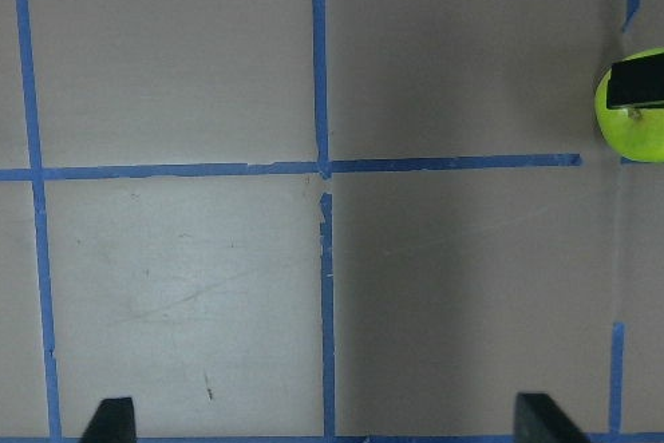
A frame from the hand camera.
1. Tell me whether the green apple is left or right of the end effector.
right
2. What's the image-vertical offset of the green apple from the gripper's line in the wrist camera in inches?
2.4 up
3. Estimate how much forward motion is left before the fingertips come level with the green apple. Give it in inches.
11.3
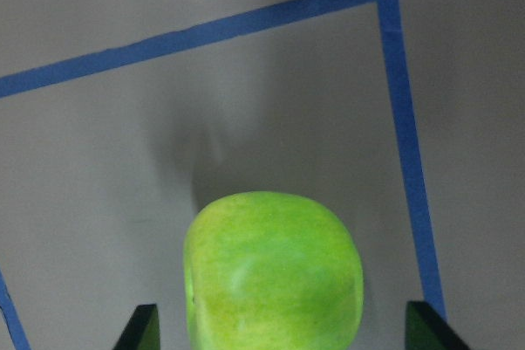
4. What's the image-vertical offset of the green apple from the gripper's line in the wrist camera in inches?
0.7 up
